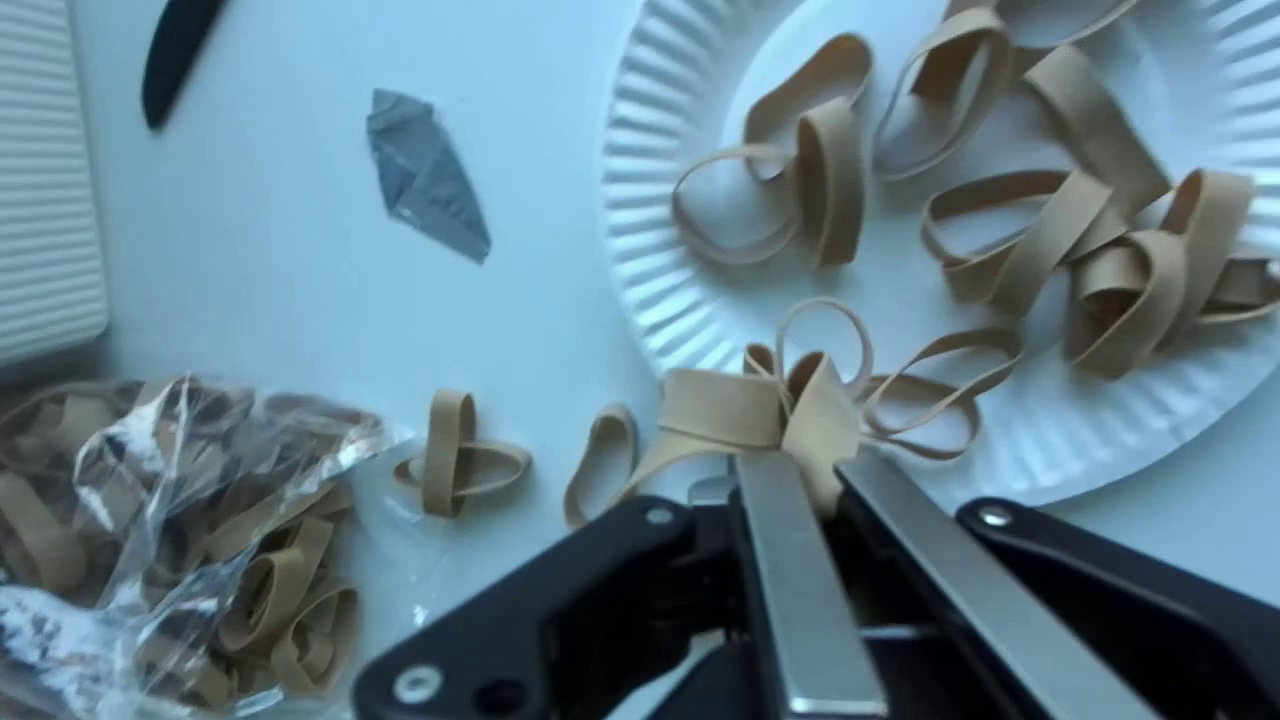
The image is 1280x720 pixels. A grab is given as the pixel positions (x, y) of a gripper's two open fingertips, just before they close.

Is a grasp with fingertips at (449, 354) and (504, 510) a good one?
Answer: Yes

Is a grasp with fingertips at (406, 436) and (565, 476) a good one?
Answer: No

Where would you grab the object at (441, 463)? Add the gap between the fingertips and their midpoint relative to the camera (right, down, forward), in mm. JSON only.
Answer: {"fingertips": [[461, 360], [493, 516]], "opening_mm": 68, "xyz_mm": [-69, 32, 304]}

